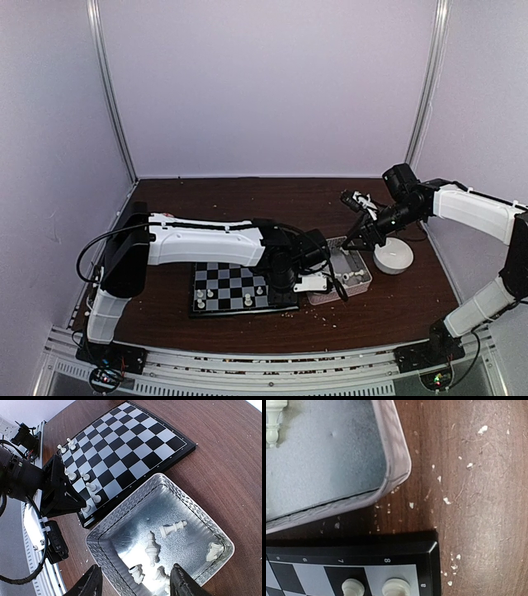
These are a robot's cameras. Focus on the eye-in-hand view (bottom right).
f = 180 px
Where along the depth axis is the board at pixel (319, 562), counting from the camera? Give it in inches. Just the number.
4.4
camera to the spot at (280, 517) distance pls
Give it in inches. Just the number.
4.9
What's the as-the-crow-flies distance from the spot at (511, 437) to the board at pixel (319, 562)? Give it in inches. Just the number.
5.8
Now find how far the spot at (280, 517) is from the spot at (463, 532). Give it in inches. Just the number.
5.4
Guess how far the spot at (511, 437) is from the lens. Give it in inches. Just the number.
3.5
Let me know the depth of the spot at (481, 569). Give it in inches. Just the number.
4.3
